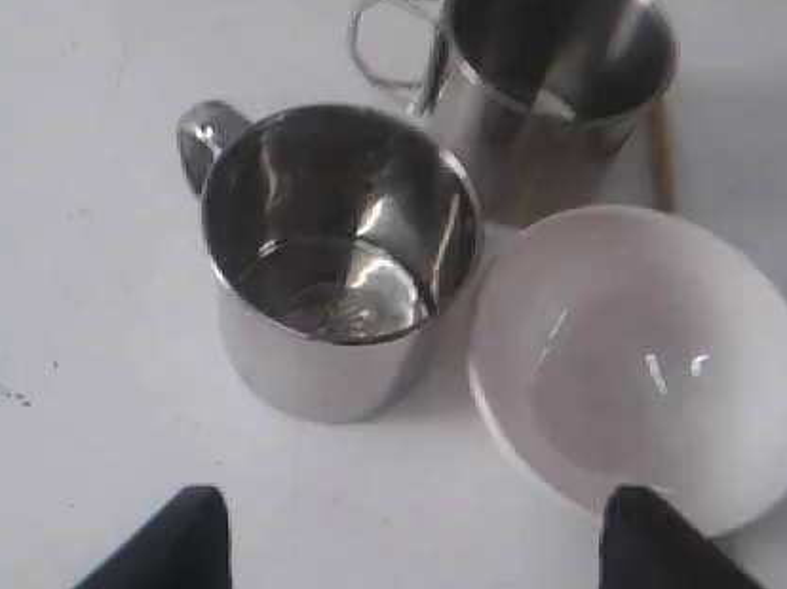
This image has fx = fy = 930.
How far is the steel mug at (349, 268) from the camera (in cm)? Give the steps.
Real size ≈ 10.3 cm
Endpoints: (312, 106), (381, 408)
Apparent size = √((381 − 312)² + (408 − 106)²) = 310 px
Distance = focal length × real size / apparent size = 930 × 10.3 / 310 = 30.9 cm
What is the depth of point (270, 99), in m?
0.391
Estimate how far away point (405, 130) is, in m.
0.300
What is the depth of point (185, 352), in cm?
33.0
